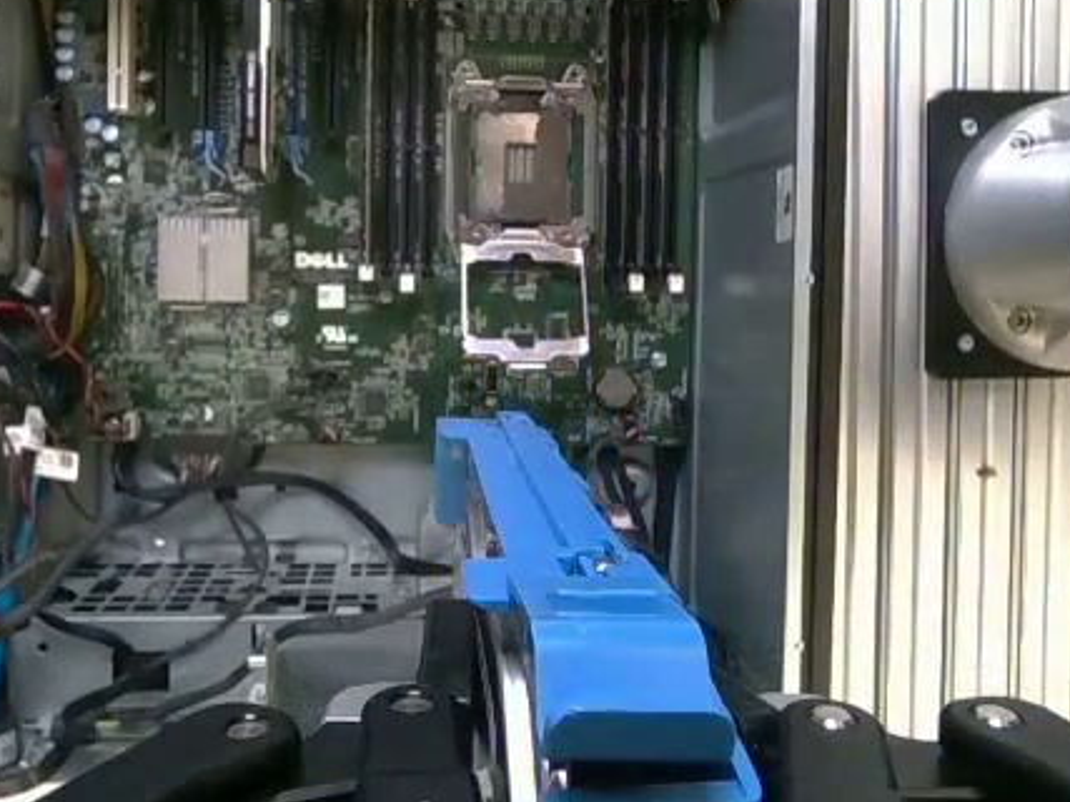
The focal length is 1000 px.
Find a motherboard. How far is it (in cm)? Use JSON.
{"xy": [384, 109], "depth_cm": 49.6}
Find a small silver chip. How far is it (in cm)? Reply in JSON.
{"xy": [206, 249], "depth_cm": 48.9}
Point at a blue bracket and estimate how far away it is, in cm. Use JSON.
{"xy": [625, 692], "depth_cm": 10.8}
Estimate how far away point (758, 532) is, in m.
0.410
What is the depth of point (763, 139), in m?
0.435
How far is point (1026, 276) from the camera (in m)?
0.506
